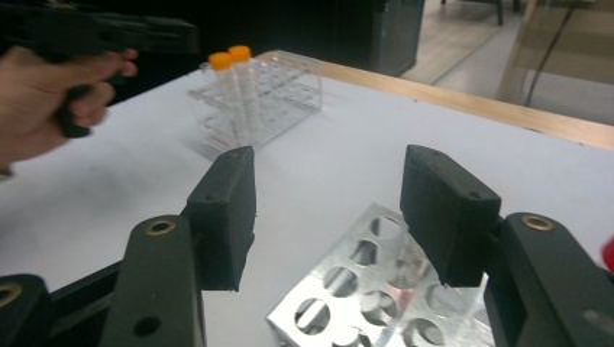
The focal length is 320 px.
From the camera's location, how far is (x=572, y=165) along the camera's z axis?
1.095ft

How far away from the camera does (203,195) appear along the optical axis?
7.4 centimetres

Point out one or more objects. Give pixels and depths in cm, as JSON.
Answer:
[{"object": "metal rack", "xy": [377, 304], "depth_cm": 15.7}]

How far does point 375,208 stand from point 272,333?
113 millimetres

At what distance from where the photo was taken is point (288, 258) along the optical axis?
268 mm

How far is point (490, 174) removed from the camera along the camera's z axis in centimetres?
33.2

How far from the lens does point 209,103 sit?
34.9 centimetres

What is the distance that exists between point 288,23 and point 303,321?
61.21 inches

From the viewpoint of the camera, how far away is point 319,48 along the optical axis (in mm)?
1486

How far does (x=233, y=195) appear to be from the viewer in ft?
0.252

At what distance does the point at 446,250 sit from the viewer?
0.081m

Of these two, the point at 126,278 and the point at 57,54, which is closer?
the point at 126,278

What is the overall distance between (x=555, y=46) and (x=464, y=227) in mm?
1551

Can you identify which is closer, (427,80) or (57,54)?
(57,54)

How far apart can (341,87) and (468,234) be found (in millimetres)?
466

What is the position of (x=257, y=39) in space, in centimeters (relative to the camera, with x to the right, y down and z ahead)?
(-22.6, -60.8, 142.7)

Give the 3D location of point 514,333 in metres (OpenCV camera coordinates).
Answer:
(0.043, 0.033, 0.065)

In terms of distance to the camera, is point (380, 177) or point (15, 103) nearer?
point (15, 103)
